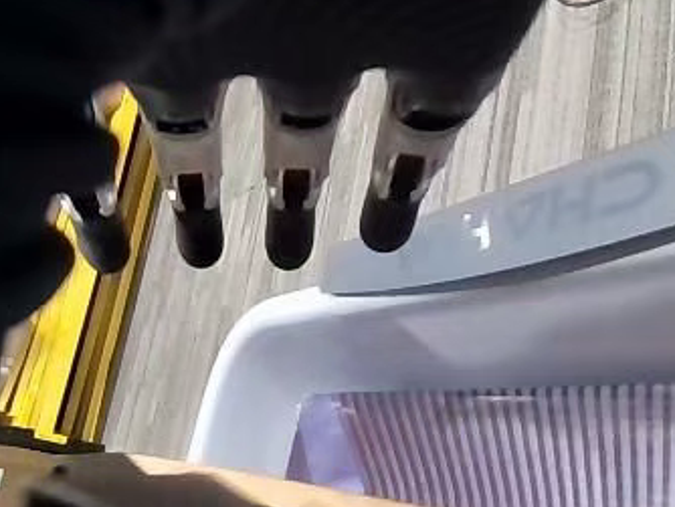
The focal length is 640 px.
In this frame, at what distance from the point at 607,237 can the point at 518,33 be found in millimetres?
173

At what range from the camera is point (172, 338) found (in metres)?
1.591

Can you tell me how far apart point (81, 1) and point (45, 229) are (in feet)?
0.091

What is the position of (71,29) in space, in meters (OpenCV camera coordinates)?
(-0.029, -0.024, 0.069)

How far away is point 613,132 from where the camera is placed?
872 mm

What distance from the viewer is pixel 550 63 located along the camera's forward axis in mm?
993

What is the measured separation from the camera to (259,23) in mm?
97

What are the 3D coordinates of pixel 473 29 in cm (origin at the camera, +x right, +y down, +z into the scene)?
(1.9, -3.2, 10.7)

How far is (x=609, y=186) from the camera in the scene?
262 mm

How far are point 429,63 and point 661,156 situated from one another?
0.163m

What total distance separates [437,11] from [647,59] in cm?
86.5

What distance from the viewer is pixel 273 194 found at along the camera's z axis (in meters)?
0.178

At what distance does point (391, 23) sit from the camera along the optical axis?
102mm

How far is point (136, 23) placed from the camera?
76 mm

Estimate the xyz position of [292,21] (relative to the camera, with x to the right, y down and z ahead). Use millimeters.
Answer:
(-7, -33, 98)

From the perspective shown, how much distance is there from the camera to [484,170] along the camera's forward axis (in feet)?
3.289

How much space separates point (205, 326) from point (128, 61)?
4.709 ft

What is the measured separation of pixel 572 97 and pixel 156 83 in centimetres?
89.7
